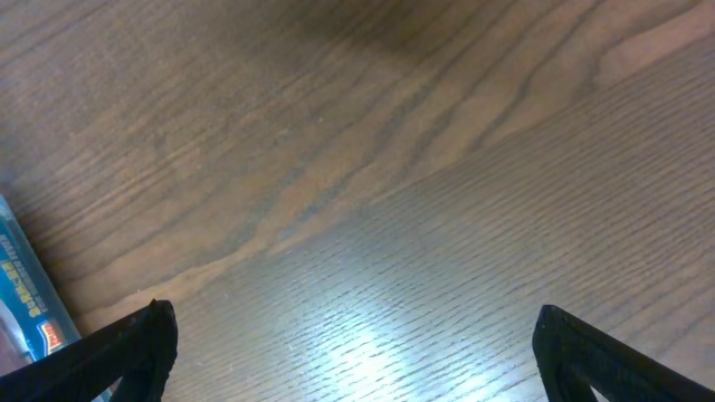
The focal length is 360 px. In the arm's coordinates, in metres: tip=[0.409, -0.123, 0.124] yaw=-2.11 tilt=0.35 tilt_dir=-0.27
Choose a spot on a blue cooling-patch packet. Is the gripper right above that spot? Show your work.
Blue cooling-patch packet: at (38, 329)
Going straight down, the gripper lands at: (375, 236)
Error right in the image ≈ -0.221 m
Error up in the image ≈ -0.066 m
Image right, in the arm's axes = (cos(yaw), sin(yaw)) = (cos(-2.11), sin(-2.11)) = (-0.513, -0.858)
Image up, in the arm's axes = (-sin(yaw), cos(yaw)) = (0.858, -0.513)
Move = error right × image right + error up × image up = -0.221 × (-0.513, -0.858) + (-0.066) × (0.858, -0.513) = (0.057, 0.223) m
Goal = tip + move = (0.409, -0.123) + (0.057, 0.223) = (0.466, 0.100) m
Length of the move = √(0.057² + 0.223²) = 0.230 m
Lined up (within 0.02 m)? 0.230 ≥ 0.02, so no
